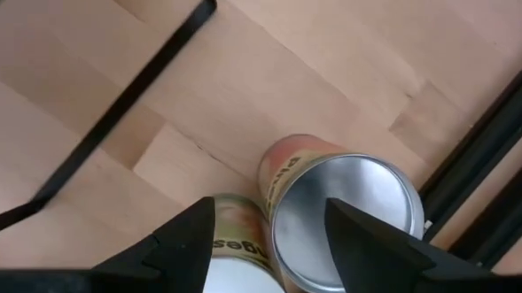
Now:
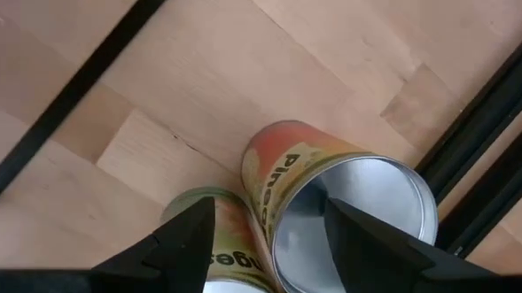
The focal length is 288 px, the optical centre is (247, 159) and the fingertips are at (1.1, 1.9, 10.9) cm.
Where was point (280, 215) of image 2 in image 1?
[279, 204]
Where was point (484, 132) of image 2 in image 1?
[492, 147]
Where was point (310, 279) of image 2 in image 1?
[310, 267]
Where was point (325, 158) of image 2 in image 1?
[319, 157]
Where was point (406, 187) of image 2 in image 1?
[395, 186]
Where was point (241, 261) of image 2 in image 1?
[248, 248]
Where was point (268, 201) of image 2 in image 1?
[272, 196]
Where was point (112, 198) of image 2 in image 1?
[144, 200]
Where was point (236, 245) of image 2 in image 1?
[245, 236]
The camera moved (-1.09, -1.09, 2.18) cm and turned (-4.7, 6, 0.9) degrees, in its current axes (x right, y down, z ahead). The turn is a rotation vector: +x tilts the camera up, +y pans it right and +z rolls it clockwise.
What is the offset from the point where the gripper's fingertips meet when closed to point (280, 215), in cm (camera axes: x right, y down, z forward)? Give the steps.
In image 1: (279, 204)
Lens distortion: small
With the camera's turn undone = (279, 204) rotated by (4.7, -6, -0.9) degrees = (249, 180)
Parallax in y = 180 - 215 = -35 px
Pixels from centre = 180 - 159 = 21 px
Depth = (focal length * move down - pixels from centre * move ahead) / parallax = (288 * (-1.09) - 21 * 2.18) / (-35) = (-313.92 - 45.78) / (-35) = -359.7 / (-35) = 10.3 cm
Right of the camera = (x - centre x) * depth / focal length = (280 - 247) * 10.3 / 288 = 1.2 cm
Down from the camera = (y - centre y) * depth / focal length = (215 - 159) * 10.3 / 288 = 2.0 cm
Offset = (right, down, depth) - fingertips = (1.2, 2.0, 10.3) - (1.1, 1.9, 10.9) = (0.1, 0.1, -0.6) cm
Would closing now pinch that exact spot? yes
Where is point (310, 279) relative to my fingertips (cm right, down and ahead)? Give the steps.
In image 1: (310, 267)
Lens distortion: small
With the camera's turn undone = (310, 267) rotated by (4.7, -6, -0.9) degrees = (279, 238)
Parallax in y = 238 - 279 = -41 px
Pixels from centre = 238 - 159 = 79 px
Depth = (focal length * move down - pixels from centre * move ahead) / parallax = (288 * (-1.09) - 79 * 2.18) / (-41) = (-313.92 - 172.22) / (-41) = -486.14 / (-41) = 11.9 cm
Right of the camera = (x - centre x) * depth / focal length = (310 - 247) * 11.9 / 288 = 2.6 cm
Down from the camera = (y - centre y) * depth / focal length = (279 - 159) * 11.9 / 288 = 5.0 cm
Offset = (right, down, depth) - fingertips = (2.6, 5.0, 11.9) - (1.1, 1.9, 10.9) = (1.5, 3.1, 1.0) cm
Would closing now pinch that exact spot? no
